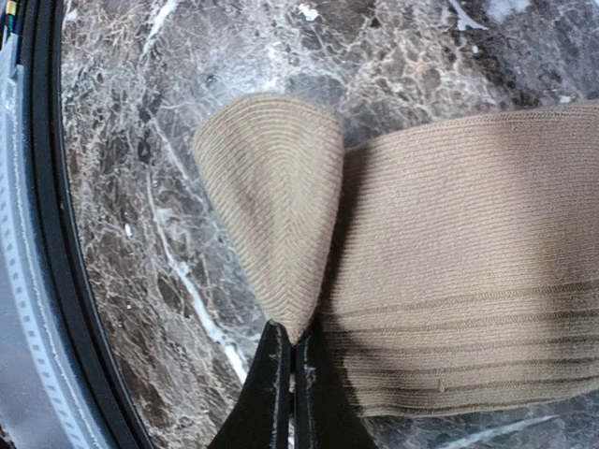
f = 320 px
(1) Estimate the distance that separates pixel [229, 369] and pixel [38, 34].
1. 251 millimetres
2. 516 millimetres
3. 360 millimetres
Solution: 1
(2) Check: pixel [226, 157] nearer than 200 millimetres to camera?
1. No
2. Yes
Solution: 2
(3) Which of pixel [460, 298] and pixel [229, 369] is at the front, depth-wise?
1. pixel [460, 298]
2. pixel [229, 369]
Solution: 1
(4) Need the closer of pixel [355, 225] and pixel [182, 53] to the camera.
1. pixel [182, 53]
2. pixel [355, 225]
Solution: 2
(5) Pixel [182, 53] is how far from pixel [527, 122]?
1. 53 millimetres
2. 508 millimetres
3. 238 millimetres
4. 112 millimetres
Solution: 4
(6) Does pixel [38, 34] lie farther from the camera than pixel [527, 122]?
1. Yes
2. No
Solution: 1
